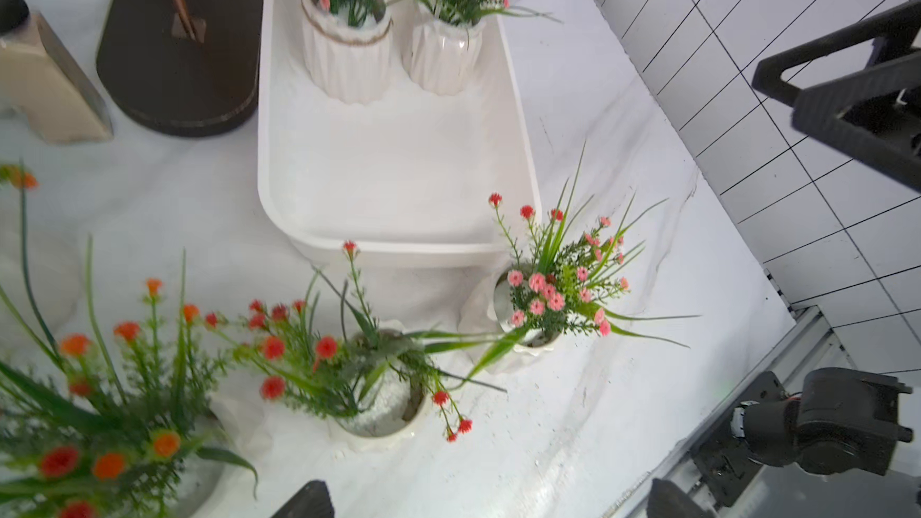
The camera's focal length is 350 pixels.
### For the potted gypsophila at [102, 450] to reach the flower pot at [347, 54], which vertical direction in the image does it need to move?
up

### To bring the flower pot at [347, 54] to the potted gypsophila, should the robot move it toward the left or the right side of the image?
left

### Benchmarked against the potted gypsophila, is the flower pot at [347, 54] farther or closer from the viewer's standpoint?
farther

